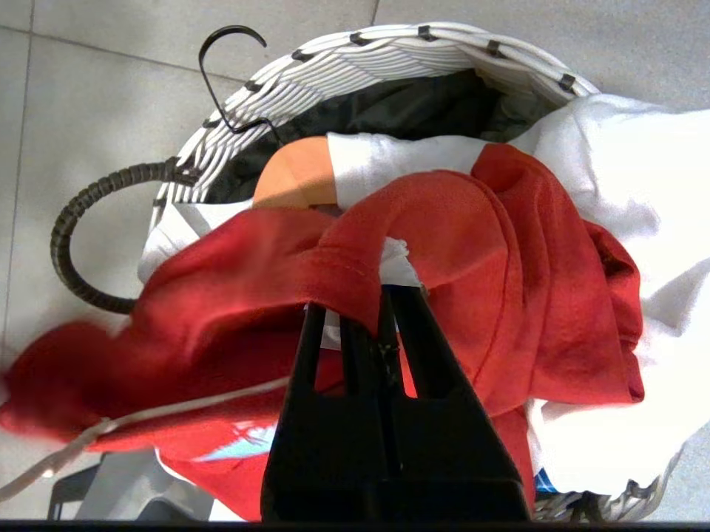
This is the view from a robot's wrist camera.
How far from the camera would you say the white T-shirt seen at (696,222) is? Reply in plain English. Answer: 22.0 centimetres or so.
The red fabric seen at (438,244) and the point at (621,32): distance? Reply in plain English. Answer: Close to 50.7 centimetres.
Compare the depth of the red fabric seen at (438,244) and the point at (160,224); which is closer to the camera? Reply in plain English. Answer: The red fabric seen at (438,244) is the nearer one.
Say the depth of the point at (701,214). Reply in plain English. Answer: It's 21.9 centimetres away.
How far does the camera sit from the point at (41,276)? Reply in plain English. Answer: Depth: 86.8 centimetres.
